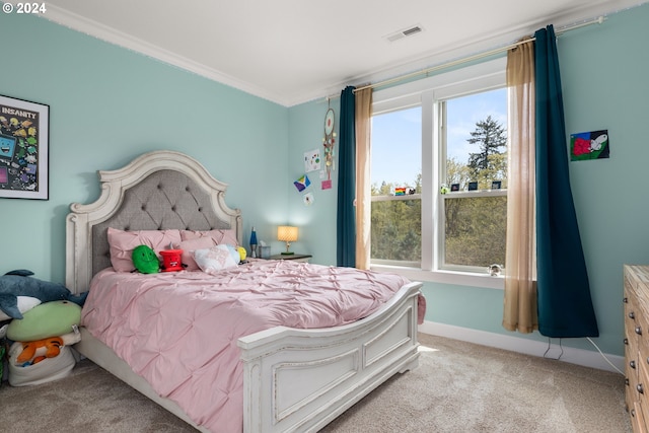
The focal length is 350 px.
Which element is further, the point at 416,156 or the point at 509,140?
the point at 416,156

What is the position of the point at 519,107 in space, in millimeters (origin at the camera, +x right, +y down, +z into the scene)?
(1562, -868, 2793)

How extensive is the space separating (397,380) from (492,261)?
148 centimetres

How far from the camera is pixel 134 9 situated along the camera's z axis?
2.57 meters

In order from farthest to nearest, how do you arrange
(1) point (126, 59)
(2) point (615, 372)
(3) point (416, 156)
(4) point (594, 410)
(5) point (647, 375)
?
(3) point (416, 156), (1) point (126, 59), (2) point (615, 372), (4) point (594, 410), (5) point (647, 375)

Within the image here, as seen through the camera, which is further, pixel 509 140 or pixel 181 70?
pixel 181 70

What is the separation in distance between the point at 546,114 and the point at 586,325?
1584mm

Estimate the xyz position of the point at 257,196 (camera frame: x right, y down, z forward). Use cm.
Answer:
(-80, -24, 416)

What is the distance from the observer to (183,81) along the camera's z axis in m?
3.43

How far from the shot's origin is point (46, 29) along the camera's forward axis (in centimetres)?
256

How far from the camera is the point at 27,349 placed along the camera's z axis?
2199mm

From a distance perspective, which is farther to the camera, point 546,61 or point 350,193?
point 350,193

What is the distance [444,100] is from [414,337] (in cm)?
225

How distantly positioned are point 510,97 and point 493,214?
99 cm

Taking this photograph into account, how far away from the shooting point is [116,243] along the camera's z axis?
266cm

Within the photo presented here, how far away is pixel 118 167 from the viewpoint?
2.97 metres

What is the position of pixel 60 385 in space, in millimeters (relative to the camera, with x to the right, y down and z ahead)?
(-1687, 1082, 2229)

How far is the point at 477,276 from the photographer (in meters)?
3.07

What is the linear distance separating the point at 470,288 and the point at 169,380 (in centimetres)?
253

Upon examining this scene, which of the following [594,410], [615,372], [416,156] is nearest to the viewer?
[594,410]

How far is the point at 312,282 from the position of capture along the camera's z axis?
2219 mm

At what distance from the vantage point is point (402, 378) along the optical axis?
236cm

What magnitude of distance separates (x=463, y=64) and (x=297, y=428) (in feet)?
10.4
